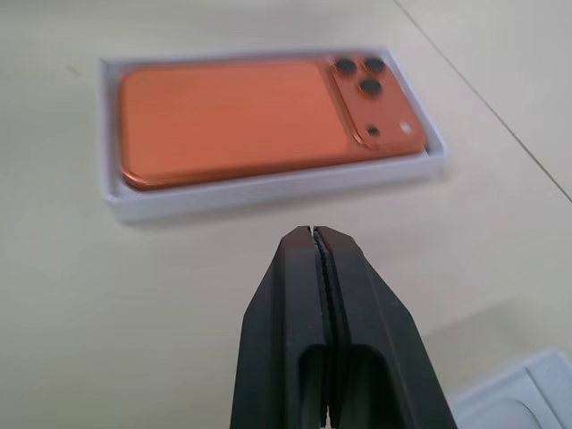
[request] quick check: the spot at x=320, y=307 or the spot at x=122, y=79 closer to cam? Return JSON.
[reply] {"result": "spot at x=320, y=307"}
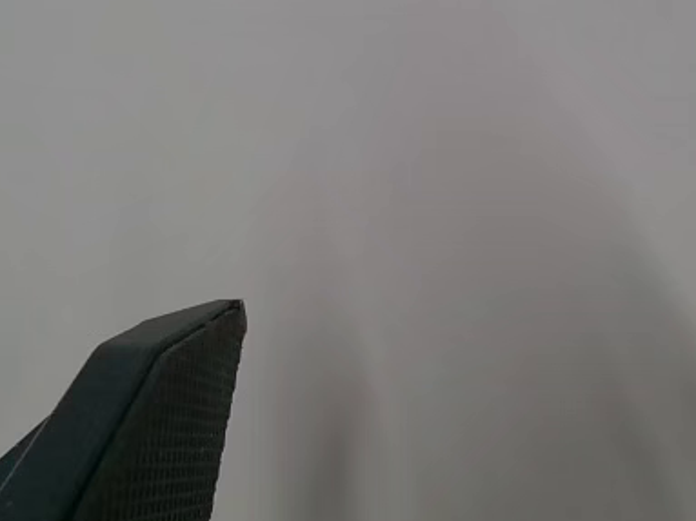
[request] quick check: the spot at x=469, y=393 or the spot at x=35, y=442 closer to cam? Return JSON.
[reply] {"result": "spot at x=35, y=442"}
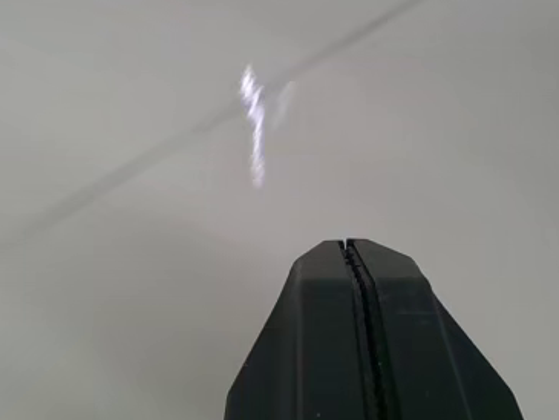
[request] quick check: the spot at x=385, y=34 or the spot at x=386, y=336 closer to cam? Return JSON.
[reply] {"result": "spot at x=386, y=336"}
